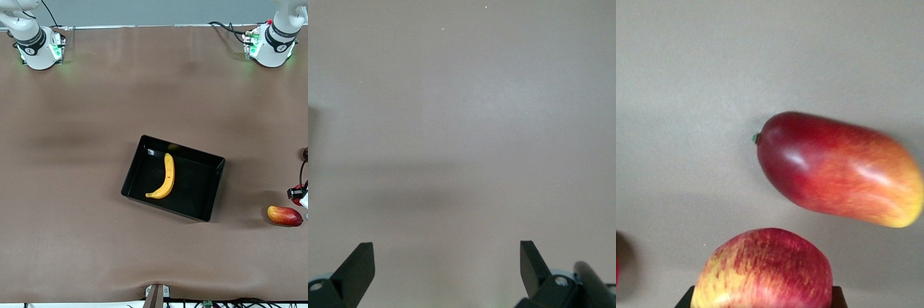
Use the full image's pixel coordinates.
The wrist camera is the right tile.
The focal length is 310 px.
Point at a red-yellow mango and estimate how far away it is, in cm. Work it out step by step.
Location: (841, 168)
Edge pixels: (828, 214), (850, 124)
Apparent span = sqrt((850 - 828)**2 + (214 - 124)**2) = 93 px
Real span ~ 6.1 cm
Depth = focal length * real span / apparent span = 310 * 6.1 / 93 = 20.3 cm
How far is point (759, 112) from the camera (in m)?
0.25
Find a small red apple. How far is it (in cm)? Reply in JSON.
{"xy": [761, 302], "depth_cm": 11.7}
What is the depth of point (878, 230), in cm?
25.2
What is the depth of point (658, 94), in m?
0.26
